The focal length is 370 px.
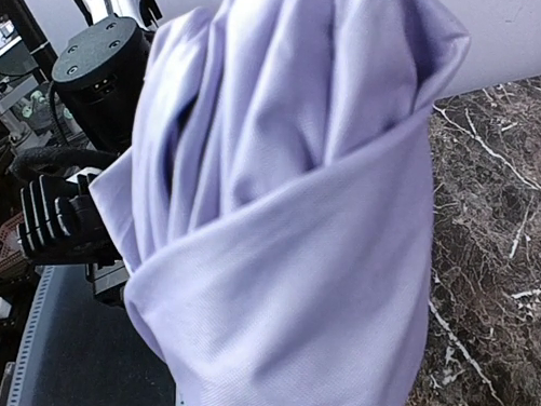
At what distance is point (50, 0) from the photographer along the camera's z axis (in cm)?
50.5

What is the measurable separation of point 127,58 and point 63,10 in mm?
525

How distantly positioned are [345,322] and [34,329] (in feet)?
2.358

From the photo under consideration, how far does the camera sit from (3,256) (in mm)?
1029

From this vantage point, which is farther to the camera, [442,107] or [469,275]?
[442,107]

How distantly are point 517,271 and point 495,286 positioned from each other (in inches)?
1.49

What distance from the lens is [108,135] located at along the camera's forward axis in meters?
0.199

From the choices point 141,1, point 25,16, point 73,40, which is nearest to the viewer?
point 73,40

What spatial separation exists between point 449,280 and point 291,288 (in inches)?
15.85

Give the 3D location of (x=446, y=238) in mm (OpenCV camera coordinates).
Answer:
(229, 45, 444)

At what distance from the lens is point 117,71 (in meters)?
0.173

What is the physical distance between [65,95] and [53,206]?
104mm

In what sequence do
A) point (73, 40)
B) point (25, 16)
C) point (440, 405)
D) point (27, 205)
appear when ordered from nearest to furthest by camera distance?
point (27, 205) → point (73, 40) → point (440, 405) → point (25, 16)

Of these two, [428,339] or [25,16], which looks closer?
[428,339]

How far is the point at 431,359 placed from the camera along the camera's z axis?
1.143 feet

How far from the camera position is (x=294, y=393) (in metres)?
0.068

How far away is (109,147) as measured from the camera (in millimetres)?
209

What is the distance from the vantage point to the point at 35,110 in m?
1.035

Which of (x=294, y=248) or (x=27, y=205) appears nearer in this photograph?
(x=294, y=248)

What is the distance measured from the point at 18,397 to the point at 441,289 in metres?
0.686

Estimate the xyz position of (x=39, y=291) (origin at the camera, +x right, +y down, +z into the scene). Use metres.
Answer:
(-0.478, 0.177, 0.648)

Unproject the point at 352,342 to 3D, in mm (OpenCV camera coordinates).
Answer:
(17, 29, 71)

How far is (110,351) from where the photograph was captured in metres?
0.490
